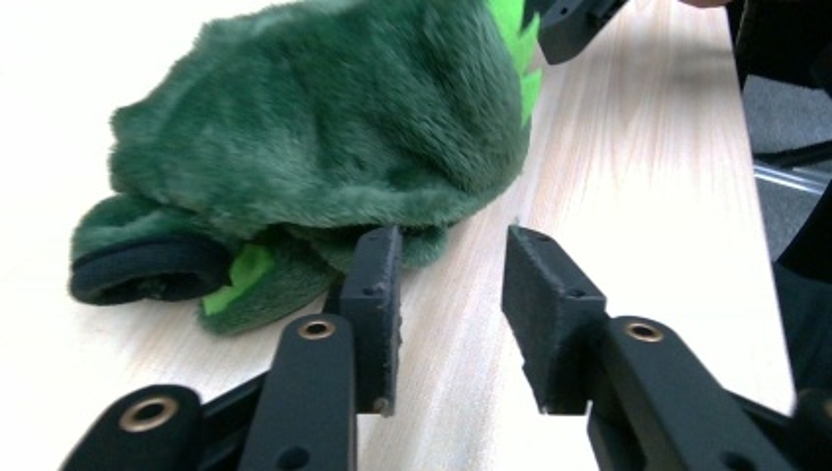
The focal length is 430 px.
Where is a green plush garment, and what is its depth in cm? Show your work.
Pixel: (330, 126)
Endpoints: (110, 166), (520, 166)
Apparent size = 520 − 110 = 410 px
Real size ≈ 13.8 cm
Depth = focal length × real size ÷ apparent size = 430 × 13.8 ÷ 410 = 14.5 cm
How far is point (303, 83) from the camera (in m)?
0.132
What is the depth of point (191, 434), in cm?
5.3
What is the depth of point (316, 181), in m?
0.134
